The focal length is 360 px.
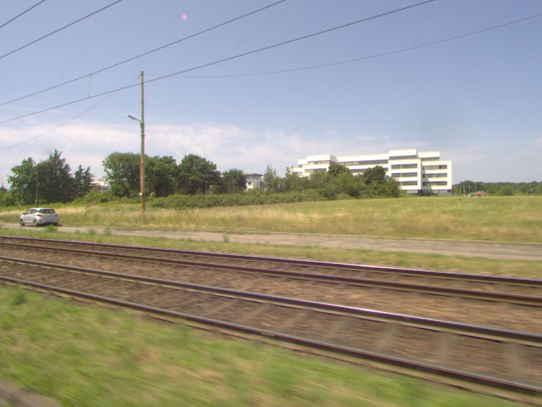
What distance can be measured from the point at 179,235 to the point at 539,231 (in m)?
16.0

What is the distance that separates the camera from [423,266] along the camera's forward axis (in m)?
9.21

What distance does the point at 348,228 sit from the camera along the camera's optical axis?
59.8 ft

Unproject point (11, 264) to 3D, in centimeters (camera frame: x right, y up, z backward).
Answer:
(-780, -177, -1093)

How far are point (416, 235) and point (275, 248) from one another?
785 cm

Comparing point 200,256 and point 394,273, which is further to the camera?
point 200,256

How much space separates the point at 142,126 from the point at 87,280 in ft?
72.0

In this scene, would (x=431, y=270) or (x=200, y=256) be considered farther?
(x=200, y=256)

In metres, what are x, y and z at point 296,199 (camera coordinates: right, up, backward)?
(5.17, 0.80, -73.37)

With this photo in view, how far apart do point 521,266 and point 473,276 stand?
1621 millimetres

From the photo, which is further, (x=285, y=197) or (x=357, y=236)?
(x=285, y=197)

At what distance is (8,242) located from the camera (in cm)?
1606

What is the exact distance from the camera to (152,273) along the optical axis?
909cm

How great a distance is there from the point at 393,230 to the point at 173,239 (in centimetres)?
1021

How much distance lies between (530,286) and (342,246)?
687 centimetres

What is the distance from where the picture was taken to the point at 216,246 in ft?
42.9

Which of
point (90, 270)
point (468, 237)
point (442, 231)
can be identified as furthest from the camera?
point (442, 231)

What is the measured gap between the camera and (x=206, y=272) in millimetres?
8753

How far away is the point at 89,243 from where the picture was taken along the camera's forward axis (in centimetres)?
1542

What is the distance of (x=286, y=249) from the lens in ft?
38.9

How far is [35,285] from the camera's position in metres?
7.86

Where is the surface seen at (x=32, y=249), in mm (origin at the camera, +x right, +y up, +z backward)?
(-9253, -1697, -14069)

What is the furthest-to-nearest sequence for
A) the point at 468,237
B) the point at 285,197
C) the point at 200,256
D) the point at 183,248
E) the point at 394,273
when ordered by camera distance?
the point at 285,197 → the point at 468,237 → the point at 183,248 → the point at 200,256 → the point at 394,273
